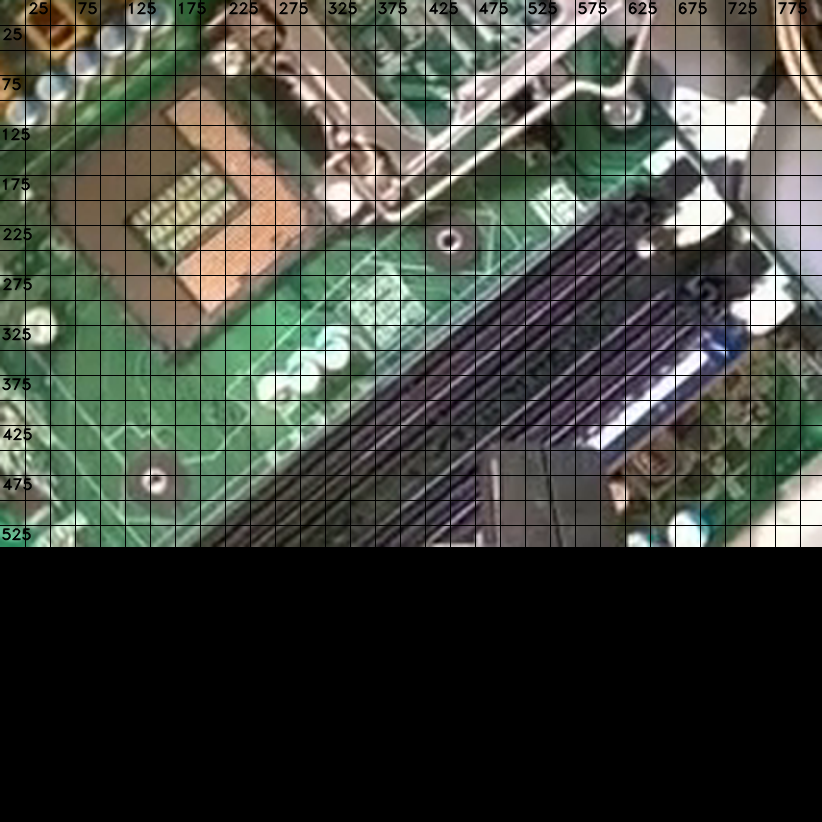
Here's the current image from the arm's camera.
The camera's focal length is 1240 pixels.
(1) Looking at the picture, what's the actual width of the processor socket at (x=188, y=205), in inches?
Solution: 1.5 inches
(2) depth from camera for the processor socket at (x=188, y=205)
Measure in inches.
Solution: 9.5 inches
